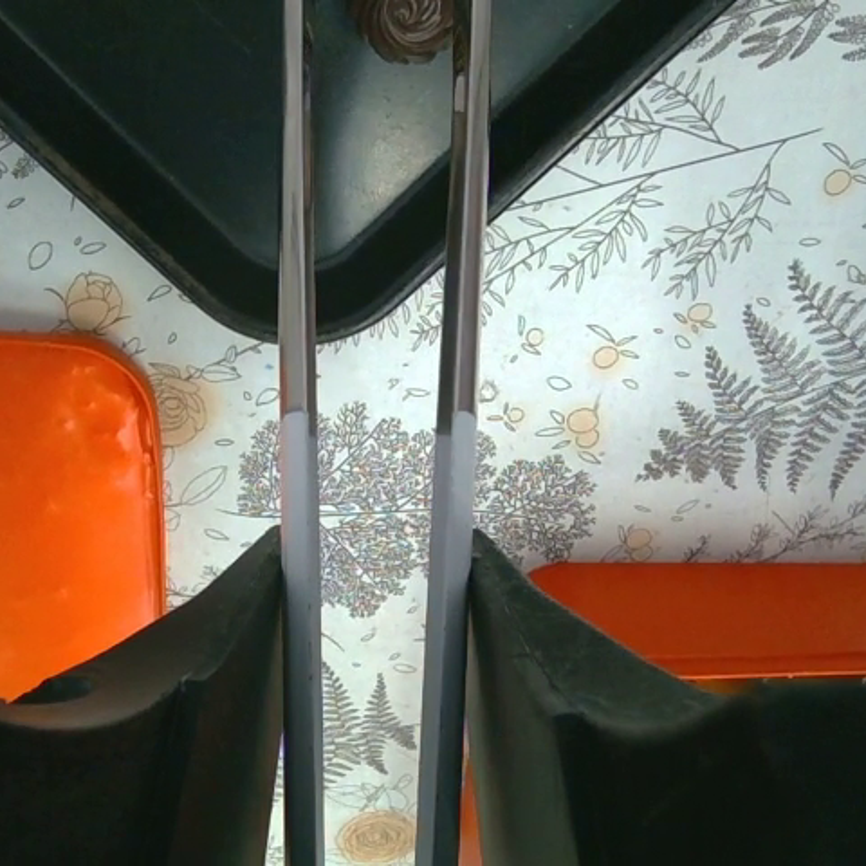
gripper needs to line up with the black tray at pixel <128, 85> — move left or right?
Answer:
left
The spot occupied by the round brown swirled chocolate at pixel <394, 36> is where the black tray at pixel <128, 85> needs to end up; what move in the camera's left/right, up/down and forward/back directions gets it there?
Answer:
right 7.1 cm, up 0.9 cm, back 0.8 cm
